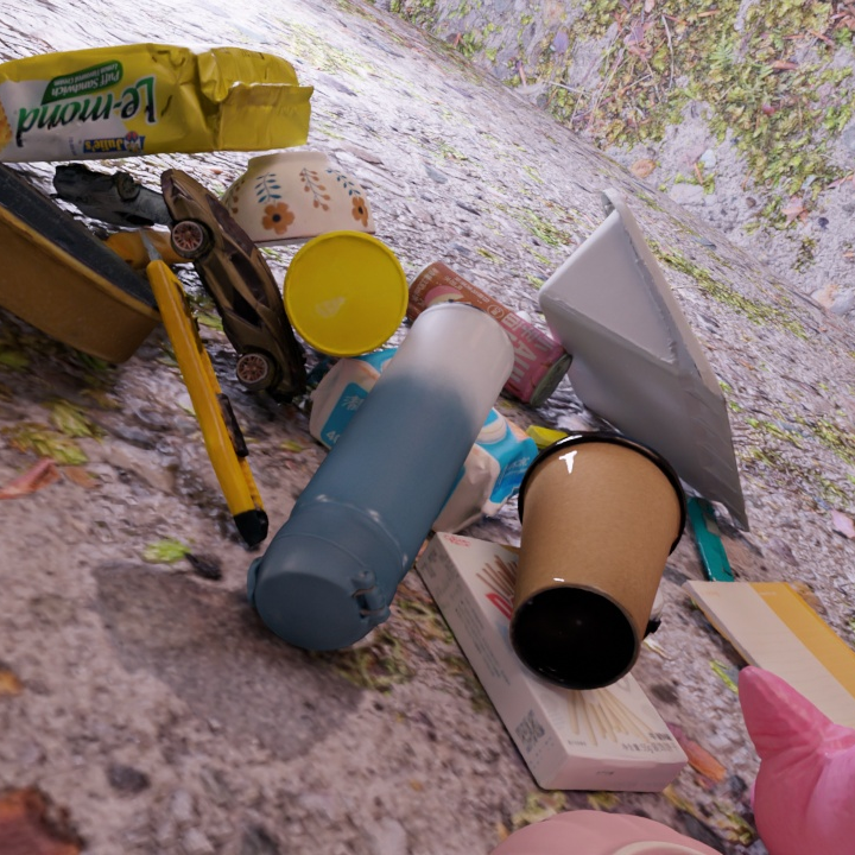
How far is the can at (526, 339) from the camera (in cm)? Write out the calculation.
Edges: (414, 280), (557, 387)
Real span across the line of sight ≈ 15.1 cm
Apparent span = √((557 - 414)² + (387 - 280)²) = 179 px
Focal length ≈ 1090 px
Depth = focal length × real span / apparent span = 1090 × 15.1 / 179 = 91.9 cm
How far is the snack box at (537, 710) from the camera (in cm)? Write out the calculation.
Edges: (455, 534), (623, 791)
Real span across the line of sight ≈ 16.0 cm
Apparent span = √((623 - 455)² + (791 - 534)²) = 307 px
Depth = focal length × real span / apparent span = 1090 × 16.0 / 307 = 56.8 cm
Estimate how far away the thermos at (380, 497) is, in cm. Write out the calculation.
Edges: (496, 322), (285, 641)
Real span across the line of sight ≈ 19.3 cm
Apparent span = √((496 - 285)² + (641 - 322)²) = 382 px
Depth = focal length × real span / apparent span = 1090 × 19.3 / 382 = 55.1 cm
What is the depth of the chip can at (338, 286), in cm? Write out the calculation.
Edges: (345, 230), (345, 357)
Real span across the line of sight ≈ 8.3 cm
Apparent span = 357 - 230 = 127 px
Depth = focal length × real span / apparent span = 1090 × 8.3 / 127 = 71.2 cm
